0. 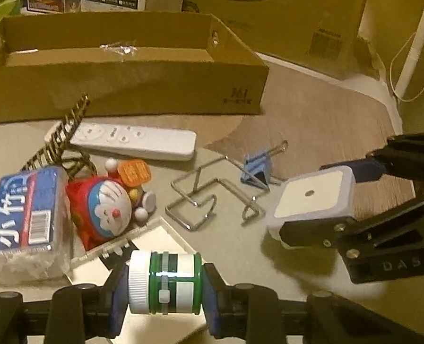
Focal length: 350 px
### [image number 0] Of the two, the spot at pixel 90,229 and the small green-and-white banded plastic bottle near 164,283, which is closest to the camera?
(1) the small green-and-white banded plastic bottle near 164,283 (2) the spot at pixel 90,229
1

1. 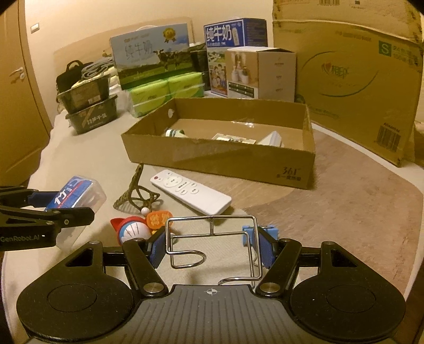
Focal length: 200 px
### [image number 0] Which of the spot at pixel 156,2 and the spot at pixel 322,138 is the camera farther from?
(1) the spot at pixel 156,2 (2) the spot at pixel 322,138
1

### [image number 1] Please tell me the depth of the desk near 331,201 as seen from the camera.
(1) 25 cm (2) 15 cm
1

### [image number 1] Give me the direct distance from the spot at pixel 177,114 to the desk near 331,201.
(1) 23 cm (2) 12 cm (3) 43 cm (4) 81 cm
3

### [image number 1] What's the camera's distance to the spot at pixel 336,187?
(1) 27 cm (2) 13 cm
1

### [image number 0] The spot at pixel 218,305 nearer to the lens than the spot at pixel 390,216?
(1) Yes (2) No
1

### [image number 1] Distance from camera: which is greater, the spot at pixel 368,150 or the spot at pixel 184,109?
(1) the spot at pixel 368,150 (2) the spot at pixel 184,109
2

